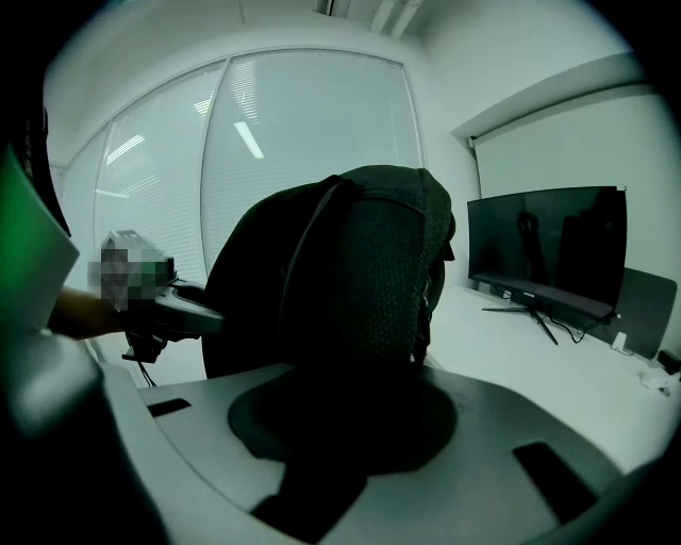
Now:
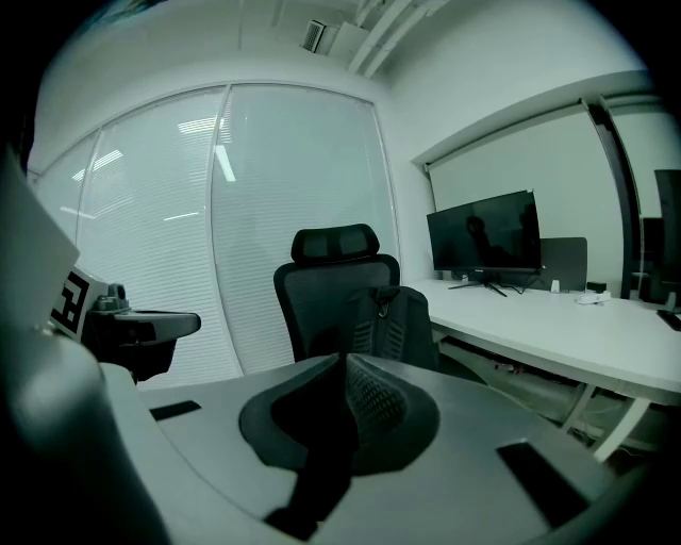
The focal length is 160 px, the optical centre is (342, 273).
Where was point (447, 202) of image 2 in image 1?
[495, 189]
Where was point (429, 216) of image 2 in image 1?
[470, 203]
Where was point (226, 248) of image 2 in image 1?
[215, 234]
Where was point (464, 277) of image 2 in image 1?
[506, 295]
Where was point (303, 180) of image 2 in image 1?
[305, 153]
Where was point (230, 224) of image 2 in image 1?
[220, 207]
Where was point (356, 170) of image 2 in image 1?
[376, 140]
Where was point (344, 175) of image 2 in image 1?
[358, 145]
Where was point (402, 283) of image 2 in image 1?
hidden
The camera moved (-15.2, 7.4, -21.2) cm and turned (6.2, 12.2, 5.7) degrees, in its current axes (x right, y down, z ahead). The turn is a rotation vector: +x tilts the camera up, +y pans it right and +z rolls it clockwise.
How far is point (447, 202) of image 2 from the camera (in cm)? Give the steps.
Same point in image 1: (495, 189)
Lens distortion: too large to triangulate
Depth by eye ≈ 115.5 cm
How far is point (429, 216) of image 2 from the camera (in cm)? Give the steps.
Same point in image 1: (470, 203)
Lens distortion: too large to triangulate
Depth by eye ≈ 97.0 cm
